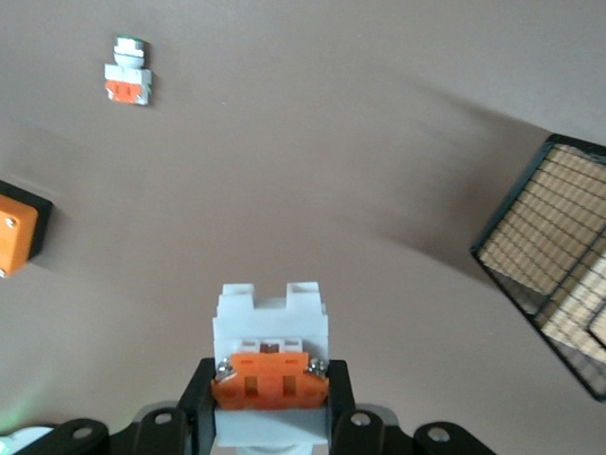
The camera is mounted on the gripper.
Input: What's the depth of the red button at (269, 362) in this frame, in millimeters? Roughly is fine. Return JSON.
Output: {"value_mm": 133}
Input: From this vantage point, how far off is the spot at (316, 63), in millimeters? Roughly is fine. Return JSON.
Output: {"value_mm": 451}
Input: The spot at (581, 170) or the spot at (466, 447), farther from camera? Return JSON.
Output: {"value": "spot at (581, 170)"}
